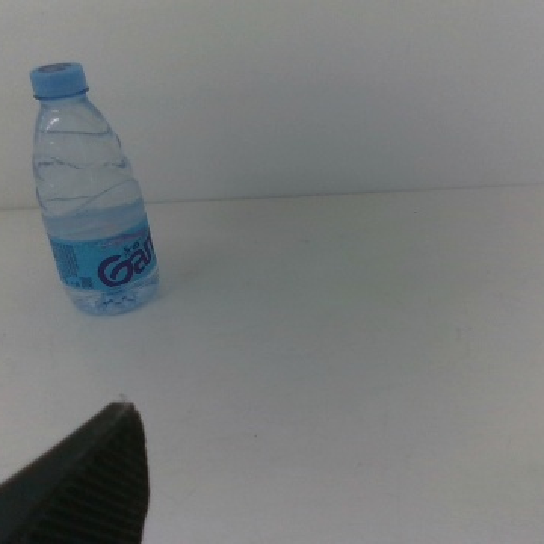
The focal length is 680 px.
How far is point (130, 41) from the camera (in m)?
0.586
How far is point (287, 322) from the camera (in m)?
0.464
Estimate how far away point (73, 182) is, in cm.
43.8
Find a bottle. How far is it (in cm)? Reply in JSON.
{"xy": [86, 188], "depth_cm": 44.0}
